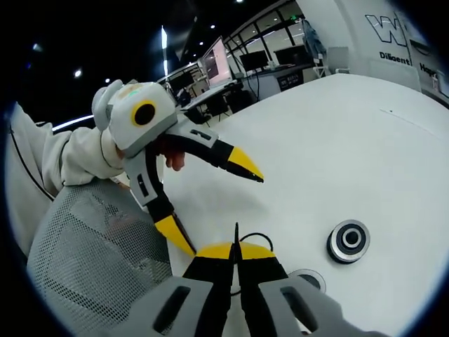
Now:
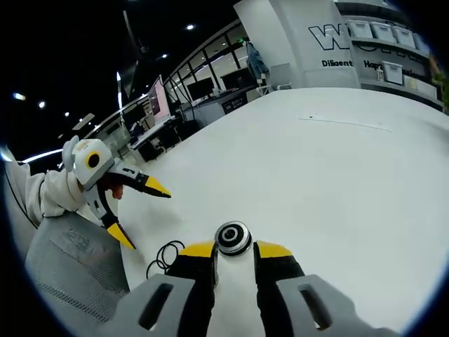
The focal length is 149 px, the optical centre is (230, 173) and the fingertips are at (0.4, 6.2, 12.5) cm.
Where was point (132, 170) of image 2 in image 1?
[207, 134]
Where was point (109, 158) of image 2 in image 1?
[171, 113]
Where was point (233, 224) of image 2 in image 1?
[355, 224]
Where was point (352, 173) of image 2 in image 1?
out of view
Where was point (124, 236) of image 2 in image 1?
[180, 233]
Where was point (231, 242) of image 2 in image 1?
[353, 249]
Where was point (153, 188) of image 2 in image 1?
[239, 165]
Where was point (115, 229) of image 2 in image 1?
[168, 223]
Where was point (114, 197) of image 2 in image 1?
[169, 166]
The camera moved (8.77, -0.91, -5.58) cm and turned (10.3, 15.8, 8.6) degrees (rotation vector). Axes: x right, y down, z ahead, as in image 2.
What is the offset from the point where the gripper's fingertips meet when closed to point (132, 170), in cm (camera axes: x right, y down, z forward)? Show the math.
Match in image 1: (207, 134)
Lens distortion: too large to triangulate
Estimated depth ~ 22.0 cm
Right of the camera ~ -17.1 cm
Down from the camera ~ -0.5 cm
Offset = (right, down, depth) - fingertips = (-17.1, -0.5, 22.0) - (0.4, 6.2, 12.5) = (-17.5, -6.7, 9.5) cm
Between the fingers? no
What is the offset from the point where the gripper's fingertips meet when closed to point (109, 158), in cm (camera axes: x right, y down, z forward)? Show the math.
Match in image 1: (171, 113)
Lens distortion: too large to triangulate
Estimated depth ~ 18.6 cm
Right of the camera ~ -20.0 cm
Down from the camera ~ -2.5 cm
Offset = (right, down, depth) - fingertips = (-20.0, -2.5, 18.6) - (0.4, 6.2, 12.5) = (-20.4, -8.7, 6.1) cm
Between the fingers? no
